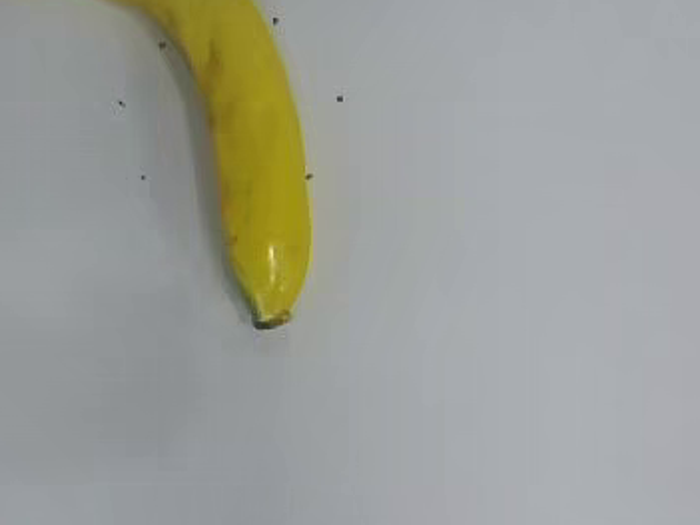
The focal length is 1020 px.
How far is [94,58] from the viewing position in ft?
1.18

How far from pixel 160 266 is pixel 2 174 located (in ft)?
0.20

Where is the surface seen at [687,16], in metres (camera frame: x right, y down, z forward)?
(0.121, -0.088, 0.373)

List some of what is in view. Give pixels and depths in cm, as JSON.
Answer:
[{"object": "banana", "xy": [220, 96], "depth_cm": 33.2}]

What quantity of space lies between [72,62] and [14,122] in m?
0.03

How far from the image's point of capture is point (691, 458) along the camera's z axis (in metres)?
0.35

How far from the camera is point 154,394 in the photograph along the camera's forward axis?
0.34 meters

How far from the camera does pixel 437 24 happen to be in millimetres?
368

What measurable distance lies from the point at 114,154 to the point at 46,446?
0.10m

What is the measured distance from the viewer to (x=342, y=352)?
0.35m

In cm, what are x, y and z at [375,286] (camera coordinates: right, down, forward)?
(0.9, 0.8, 35.3)

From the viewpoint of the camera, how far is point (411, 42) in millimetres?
366

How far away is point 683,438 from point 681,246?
0.07 metres

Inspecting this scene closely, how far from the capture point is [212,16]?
334 mm

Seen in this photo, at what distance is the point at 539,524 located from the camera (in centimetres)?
34.4
